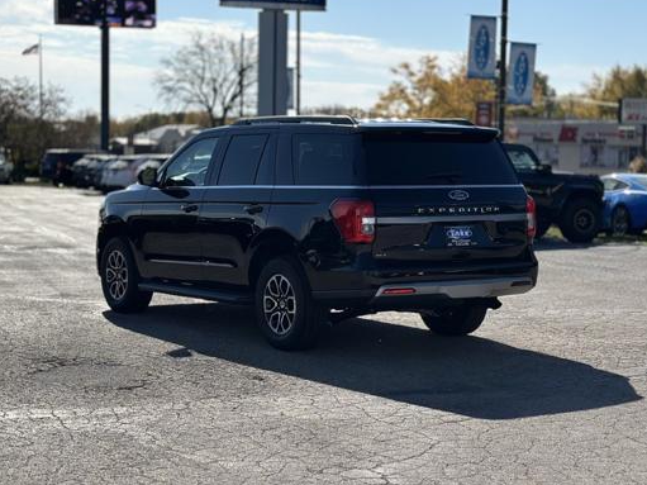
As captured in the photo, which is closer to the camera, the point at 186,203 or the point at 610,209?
the point at 186,203

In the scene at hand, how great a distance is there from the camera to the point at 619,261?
727 inches

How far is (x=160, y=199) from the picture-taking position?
37.7 ft

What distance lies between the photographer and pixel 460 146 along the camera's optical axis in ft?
32.0

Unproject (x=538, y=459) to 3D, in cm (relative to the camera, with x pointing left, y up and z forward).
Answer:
(-116, -117, 634)

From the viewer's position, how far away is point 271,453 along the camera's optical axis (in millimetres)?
6430

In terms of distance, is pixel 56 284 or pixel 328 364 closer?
pixel 328 364

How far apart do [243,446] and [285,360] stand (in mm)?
2763

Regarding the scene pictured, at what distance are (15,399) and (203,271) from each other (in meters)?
3.24

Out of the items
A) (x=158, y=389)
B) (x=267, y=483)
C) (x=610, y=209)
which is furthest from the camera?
(x=610, y=209)

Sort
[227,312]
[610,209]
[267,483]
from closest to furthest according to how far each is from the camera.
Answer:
1. [267,483]
2. [227,312]
3. [610,209]

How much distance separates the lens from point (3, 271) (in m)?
16.2

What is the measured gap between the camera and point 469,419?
7.27 m

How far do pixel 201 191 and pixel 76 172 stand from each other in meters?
47.4

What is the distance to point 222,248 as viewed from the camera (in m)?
10.5

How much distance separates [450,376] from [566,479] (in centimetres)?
277

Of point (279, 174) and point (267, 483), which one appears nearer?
point (267, 483)

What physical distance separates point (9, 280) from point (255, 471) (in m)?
9.69

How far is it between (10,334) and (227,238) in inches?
83.7

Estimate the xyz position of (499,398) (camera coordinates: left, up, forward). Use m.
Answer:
(-1.19, -1.05, 7.94)

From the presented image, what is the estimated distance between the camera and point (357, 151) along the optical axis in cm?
928

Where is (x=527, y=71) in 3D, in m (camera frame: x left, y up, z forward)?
(-5.76, 4.83, 33.12)

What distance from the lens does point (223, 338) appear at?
10464 mm
